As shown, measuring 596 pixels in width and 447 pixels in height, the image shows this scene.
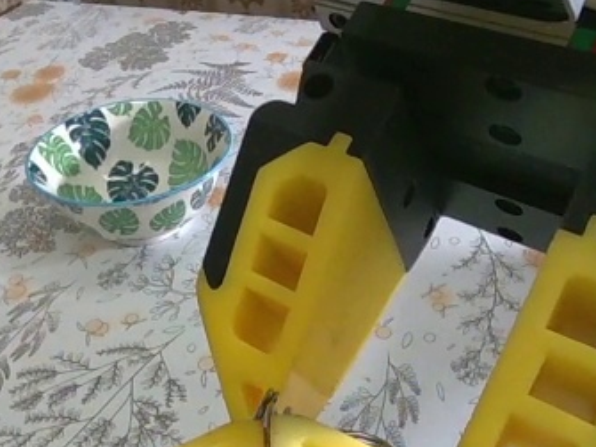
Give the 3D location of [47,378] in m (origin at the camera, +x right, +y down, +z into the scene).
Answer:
(-0.125, 0.077, 0.339)

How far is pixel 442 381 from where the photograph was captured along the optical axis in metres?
0.33

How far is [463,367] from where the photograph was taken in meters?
0.34

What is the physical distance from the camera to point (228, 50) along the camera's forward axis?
25.66 inches

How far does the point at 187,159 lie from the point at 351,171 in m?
0.34

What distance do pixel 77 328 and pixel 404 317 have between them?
173mm

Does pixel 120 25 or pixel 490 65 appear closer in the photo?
pixel 490 65

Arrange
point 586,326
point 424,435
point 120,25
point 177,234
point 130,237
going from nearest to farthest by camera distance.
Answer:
point 586,326, point 424,435, point 130,237, point 177,234, point 120,25

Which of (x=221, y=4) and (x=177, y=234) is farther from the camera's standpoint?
(x=221, y=4)

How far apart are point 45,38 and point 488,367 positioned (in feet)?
1.89

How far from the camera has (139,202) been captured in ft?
1.20

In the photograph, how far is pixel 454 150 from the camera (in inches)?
5.87

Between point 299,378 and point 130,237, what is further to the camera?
point 130,237

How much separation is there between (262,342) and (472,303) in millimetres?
254

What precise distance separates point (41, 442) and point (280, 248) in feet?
0.76

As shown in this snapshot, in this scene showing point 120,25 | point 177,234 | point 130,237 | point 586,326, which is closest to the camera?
point 586,326

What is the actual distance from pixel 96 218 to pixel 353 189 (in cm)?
27.6

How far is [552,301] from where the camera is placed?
0.11 meters

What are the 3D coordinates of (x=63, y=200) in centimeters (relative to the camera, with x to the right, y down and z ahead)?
(-12.7, -1.2, 36.7)

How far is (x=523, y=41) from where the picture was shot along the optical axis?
12.1 centimetres

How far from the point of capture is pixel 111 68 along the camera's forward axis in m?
0.63

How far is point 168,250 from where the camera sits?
1.362ft

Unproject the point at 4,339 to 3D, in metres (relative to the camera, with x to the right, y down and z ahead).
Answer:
(-0.156, 0.062, 0.362)
